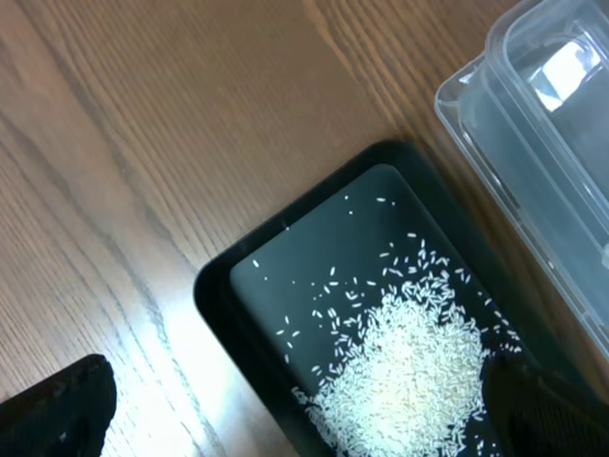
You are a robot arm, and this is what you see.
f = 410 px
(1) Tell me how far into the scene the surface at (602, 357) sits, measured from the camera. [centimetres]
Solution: ~31.4 cm
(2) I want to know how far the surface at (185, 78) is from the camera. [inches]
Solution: ~13.1 in
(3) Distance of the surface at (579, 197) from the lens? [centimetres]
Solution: ~28.6 cm
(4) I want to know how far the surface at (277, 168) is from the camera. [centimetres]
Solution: ~32.8 cm
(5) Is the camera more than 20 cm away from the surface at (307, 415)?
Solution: Yes
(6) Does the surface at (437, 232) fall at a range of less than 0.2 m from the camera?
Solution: No
